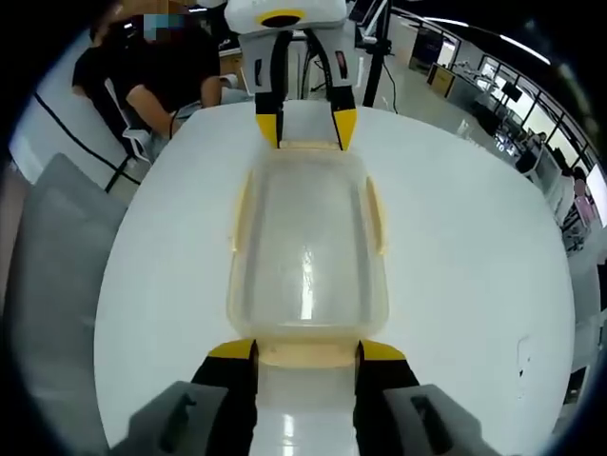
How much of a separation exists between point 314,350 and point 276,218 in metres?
0.10

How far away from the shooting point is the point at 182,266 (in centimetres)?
17.1

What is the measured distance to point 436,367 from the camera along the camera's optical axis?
124 millimetres

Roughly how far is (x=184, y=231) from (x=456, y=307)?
0.30m

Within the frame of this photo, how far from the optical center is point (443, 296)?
0.16m

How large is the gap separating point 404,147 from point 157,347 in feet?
1.38

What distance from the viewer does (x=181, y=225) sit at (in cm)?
19.4

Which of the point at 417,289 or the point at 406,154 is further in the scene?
the point at 406,154

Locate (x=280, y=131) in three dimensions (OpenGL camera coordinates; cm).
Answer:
(-2.4, 10.1, -19.2)

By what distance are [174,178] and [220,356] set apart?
24.7 centimetres

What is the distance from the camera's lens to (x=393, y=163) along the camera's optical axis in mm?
254

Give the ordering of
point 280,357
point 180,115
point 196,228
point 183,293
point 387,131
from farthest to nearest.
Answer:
1. point 180,115
2. point 387,131
3. point 196,228
4. point 183,293
5. point 280,357

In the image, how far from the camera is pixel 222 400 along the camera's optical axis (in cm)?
4.3

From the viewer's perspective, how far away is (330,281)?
0.13 m

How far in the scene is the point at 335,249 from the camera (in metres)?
0.14

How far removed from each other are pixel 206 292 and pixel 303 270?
0.09 meters

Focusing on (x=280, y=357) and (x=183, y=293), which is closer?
(x=280, y=357)

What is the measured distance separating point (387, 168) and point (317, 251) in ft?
0.58

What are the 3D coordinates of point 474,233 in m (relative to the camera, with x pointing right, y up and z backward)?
(0.235, -0.002, -0.202)

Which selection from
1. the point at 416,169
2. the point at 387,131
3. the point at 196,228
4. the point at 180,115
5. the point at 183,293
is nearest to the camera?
the point at 183,293

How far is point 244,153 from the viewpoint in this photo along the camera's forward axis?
0.25m

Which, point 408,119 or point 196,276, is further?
point 408,119

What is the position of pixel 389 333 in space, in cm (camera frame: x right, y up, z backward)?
(7.5, -9.0, -14.5)
